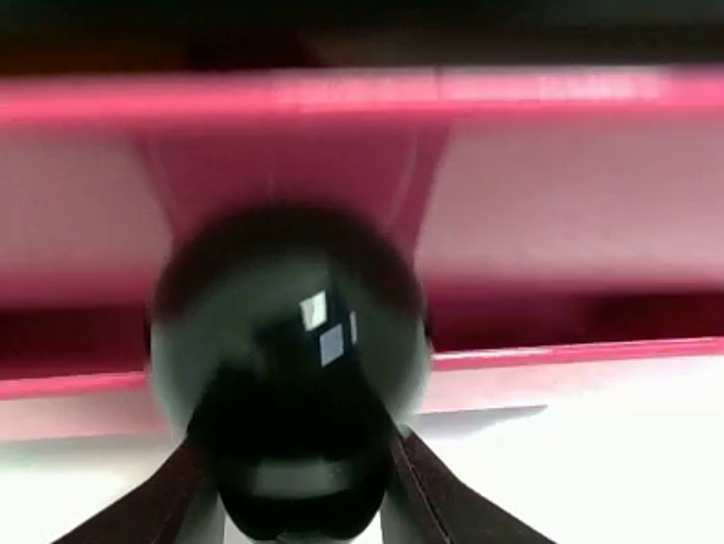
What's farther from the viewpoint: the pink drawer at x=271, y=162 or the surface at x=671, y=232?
the surface at x=671, y=232
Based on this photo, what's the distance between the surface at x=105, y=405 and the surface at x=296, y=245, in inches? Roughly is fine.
approx. 3 inches
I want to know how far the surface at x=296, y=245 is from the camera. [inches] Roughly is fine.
approx. 3 inches
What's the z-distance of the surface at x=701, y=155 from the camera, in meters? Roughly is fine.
approx. 0.08 meters
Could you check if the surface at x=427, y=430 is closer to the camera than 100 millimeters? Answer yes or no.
no
